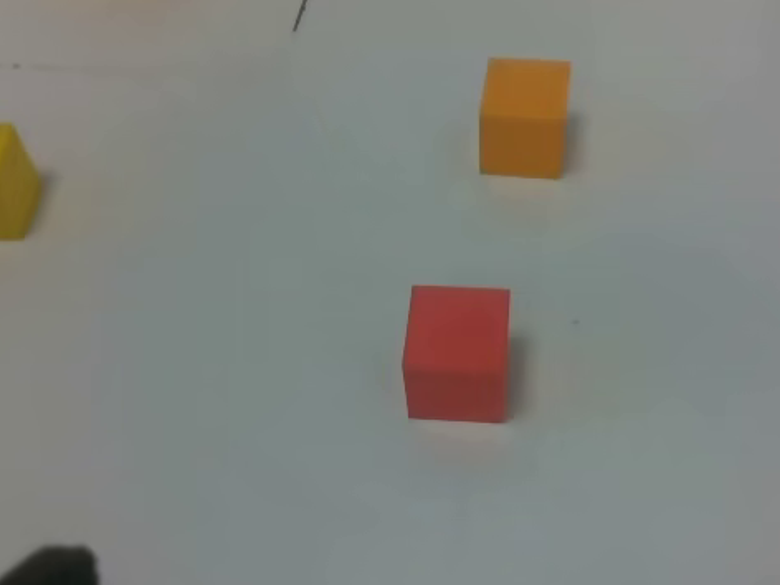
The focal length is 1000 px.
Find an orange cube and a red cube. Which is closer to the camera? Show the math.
Orange cube: pixel (524, 118), depth ≈ 46.8 cm
Red cube: pixel (453, 362), depth ≈ 38.6 cm
Comparison: 38.6 < 46.8
Closer: red cube
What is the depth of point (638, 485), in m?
0.393
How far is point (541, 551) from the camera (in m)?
0.377
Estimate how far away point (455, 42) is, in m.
0.571
